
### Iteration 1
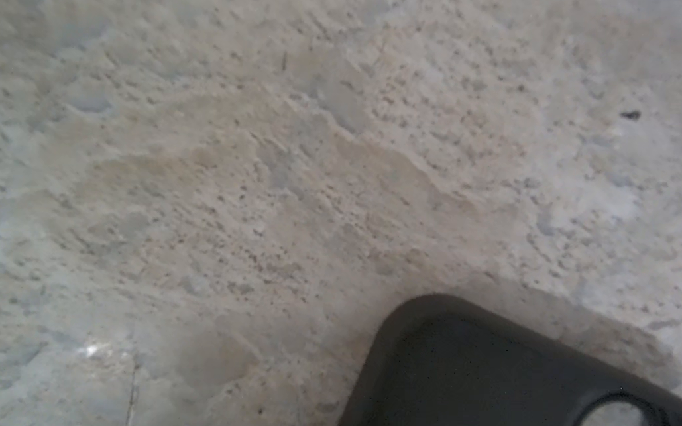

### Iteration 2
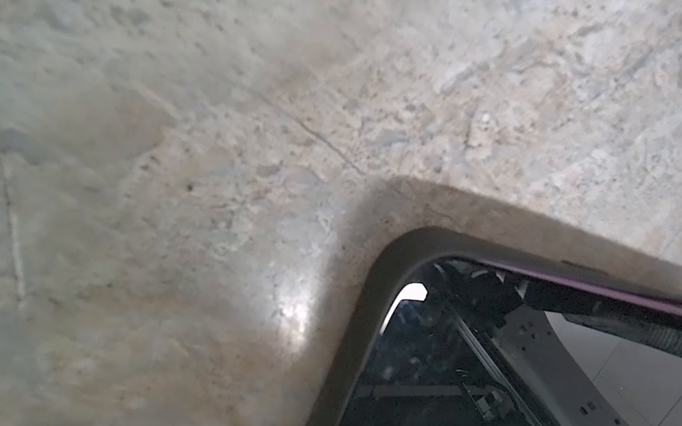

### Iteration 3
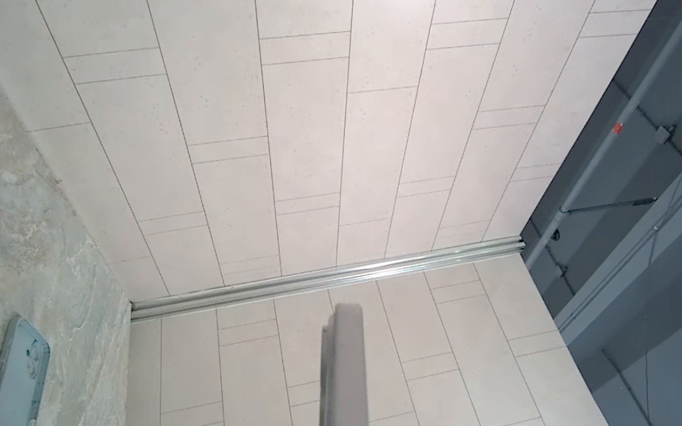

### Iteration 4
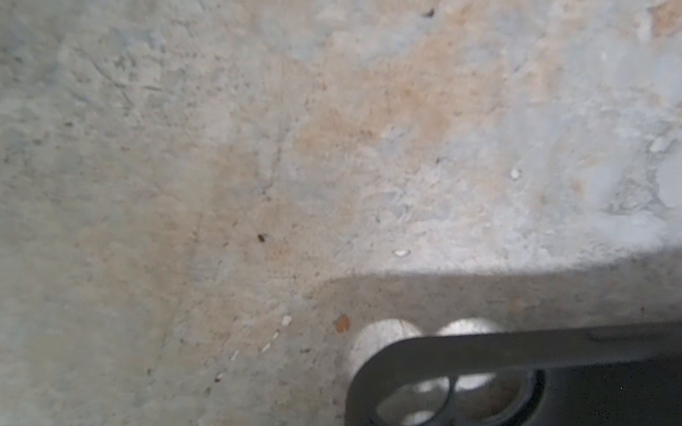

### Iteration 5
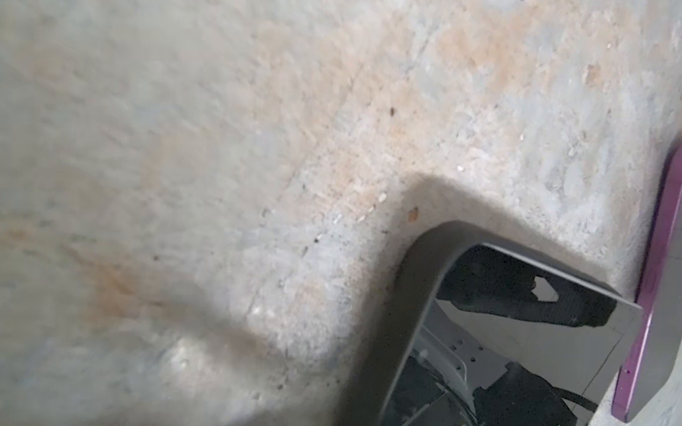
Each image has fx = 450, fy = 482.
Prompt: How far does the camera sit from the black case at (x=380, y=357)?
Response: 10.5 cm

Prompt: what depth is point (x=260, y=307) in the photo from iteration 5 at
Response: 8.6 cm

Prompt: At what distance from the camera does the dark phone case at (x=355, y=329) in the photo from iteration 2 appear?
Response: 9.6 cm

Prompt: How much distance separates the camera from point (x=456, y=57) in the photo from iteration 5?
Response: 10.6 cm

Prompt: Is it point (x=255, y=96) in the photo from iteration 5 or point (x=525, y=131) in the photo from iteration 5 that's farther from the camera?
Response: point (x=525, y=131) in the photo from iteration 5

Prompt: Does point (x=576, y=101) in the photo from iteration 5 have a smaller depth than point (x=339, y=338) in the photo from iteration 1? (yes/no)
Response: no

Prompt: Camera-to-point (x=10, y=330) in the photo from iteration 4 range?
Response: 8.5 cm

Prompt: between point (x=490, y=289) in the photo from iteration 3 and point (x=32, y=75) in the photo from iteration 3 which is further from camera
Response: point (x=490, y=289) in the photo from iteration 3

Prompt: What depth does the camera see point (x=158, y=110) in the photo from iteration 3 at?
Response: 65.3 cm

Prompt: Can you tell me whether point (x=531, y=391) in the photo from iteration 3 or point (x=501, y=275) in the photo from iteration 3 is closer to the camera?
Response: point (x=531, y=391) in the photo from iteration 3

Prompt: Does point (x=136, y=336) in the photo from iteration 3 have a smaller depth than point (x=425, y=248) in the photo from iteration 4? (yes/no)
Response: no

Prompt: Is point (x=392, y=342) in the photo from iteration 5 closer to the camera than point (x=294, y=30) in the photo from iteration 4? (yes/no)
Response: no

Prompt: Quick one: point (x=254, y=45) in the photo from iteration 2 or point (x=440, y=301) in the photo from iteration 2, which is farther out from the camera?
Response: point (x=440, y=301) in the photo from iteration 2

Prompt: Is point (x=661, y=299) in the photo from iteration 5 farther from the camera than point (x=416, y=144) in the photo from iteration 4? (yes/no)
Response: yes

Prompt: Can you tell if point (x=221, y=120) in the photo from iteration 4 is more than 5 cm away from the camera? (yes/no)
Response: yes

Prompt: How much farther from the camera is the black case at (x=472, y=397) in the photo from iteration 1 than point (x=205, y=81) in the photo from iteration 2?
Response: 2.2 cm

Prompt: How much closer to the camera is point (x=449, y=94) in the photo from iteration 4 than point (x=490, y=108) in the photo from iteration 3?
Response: 69.2 cm

